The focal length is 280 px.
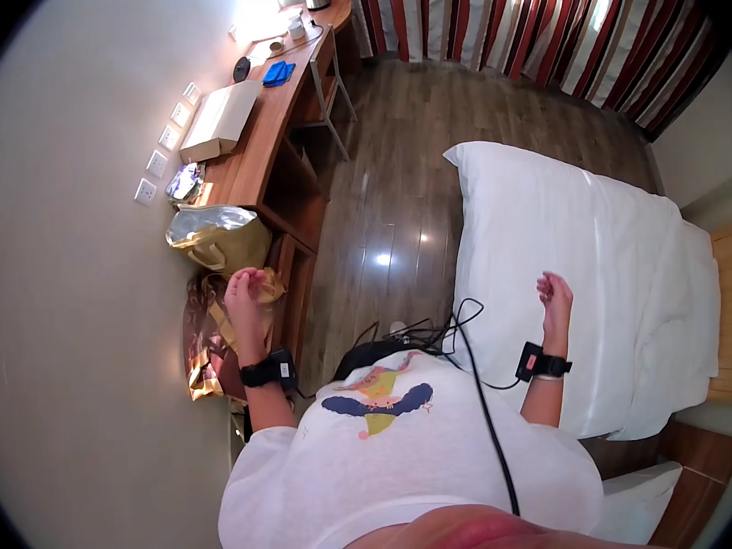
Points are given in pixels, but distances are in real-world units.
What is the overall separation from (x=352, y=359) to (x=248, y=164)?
766 mm

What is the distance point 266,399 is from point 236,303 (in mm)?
159

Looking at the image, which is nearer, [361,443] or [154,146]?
[361,443]

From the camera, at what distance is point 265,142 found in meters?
0.887

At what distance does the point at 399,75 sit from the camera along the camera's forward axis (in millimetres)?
1640

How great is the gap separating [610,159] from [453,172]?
1378 mm

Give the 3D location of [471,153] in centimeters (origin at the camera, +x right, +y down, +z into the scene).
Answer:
(45.4, -53.1, 107.6)

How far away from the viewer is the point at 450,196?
4.957 ft

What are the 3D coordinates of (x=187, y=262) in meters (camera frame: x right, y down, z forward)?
(-0.772, -0.058, 1.039)

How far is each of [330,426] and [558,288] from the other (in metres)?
0.461

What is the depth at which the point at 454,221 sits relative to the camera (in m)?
1.491

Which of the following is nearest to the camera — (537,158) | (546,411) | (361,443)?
(361,443)

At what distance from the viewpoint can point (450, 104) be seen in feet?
5.133

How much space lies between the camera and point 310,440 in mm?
251

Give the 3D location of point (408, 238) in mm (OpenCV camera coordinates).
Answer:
(231, -194, 1499)

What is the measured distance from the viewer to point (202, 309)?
1056 millimetres

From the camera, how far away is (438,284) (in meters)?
1.440

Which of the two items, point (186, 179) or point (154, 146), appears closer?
point (154, 146)

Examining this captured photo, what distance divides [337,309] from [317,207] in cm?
56.6

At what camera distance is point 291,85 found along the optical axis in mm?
918

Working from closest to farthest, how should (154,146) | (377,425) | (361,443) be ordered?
1. (361,443)
2. (377,425)
3. (154,146)

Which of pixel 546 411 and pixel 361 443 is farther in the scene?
pixel 546 411

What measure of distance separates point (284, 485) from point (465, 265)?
96.6 centimetres
